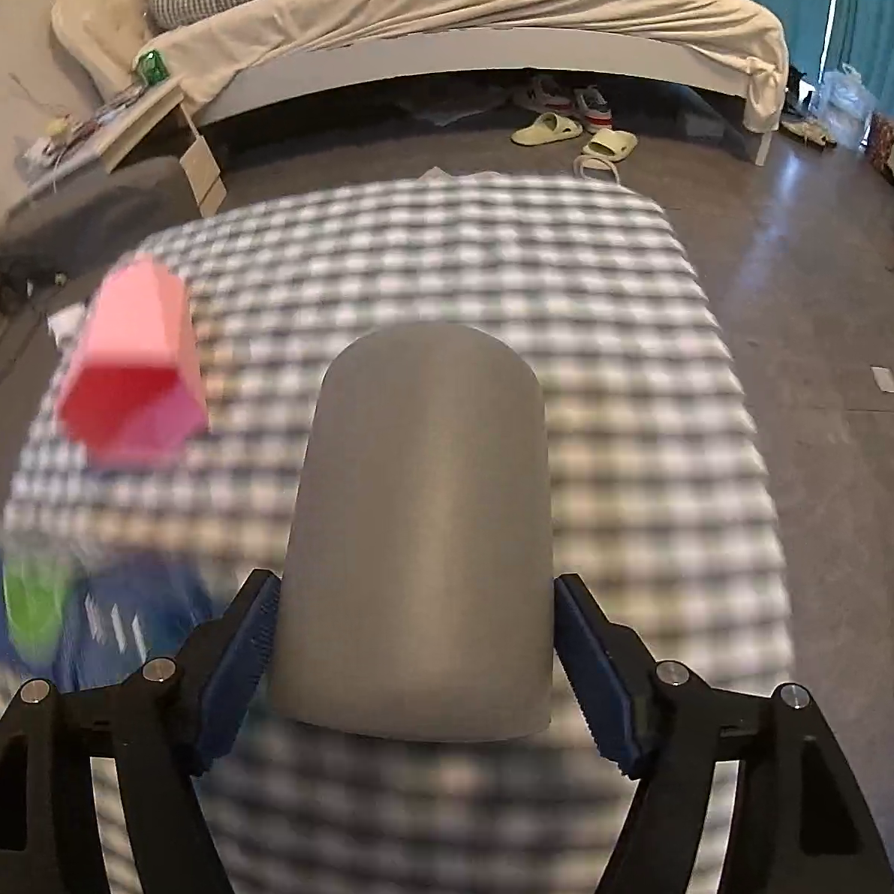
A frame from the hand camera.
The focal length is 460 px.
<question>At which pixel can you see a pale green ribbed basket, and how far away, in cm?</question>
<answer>Not visible</answer>
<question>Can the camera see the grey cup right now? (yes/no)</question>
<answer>Yes</answer>
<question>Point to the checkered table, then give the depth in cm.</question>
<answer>x=604, y=313, 19cm</answer>
